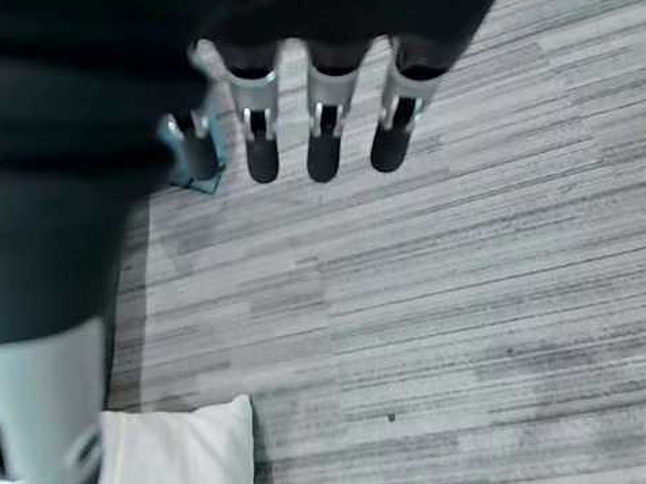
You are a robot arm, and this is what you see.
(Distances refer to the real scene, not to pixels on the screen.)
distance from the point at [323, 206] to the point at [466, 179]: 10in
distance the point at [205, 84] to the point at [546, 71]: 34in
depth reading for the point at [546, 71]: 30in
